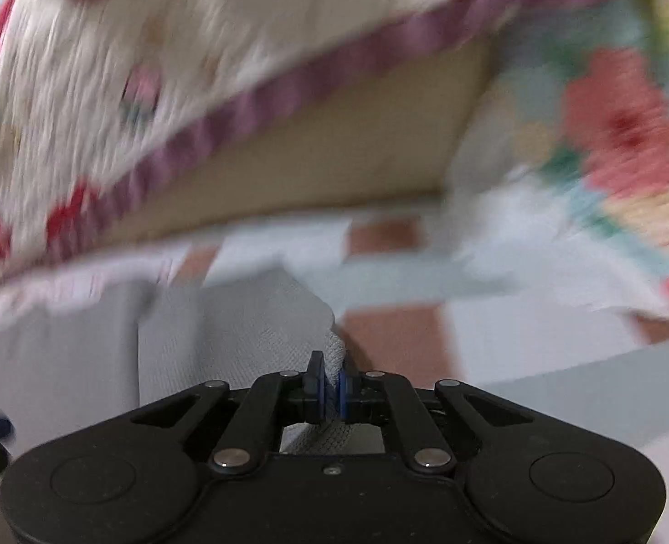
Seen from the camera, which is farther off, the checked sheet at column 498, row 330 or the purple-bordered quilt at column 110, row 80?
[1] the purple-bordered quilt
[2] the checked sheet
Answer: 1
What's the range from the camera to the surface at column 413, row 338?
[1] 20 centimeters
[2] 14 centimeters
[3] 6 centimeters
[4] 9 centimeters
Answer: 1
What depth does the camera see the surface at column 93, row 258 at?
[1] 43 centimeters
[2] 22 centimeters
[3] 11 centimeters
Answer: 1
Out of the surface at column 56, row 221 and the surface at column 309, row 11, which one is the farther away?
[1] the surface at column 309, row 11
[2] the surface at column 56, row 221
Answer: 2
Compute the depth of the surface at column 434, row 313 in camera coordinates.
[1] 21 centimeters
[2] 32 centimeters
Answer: 1
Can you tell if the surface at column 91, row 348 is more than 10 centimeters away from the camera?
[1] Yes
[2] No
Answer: 1
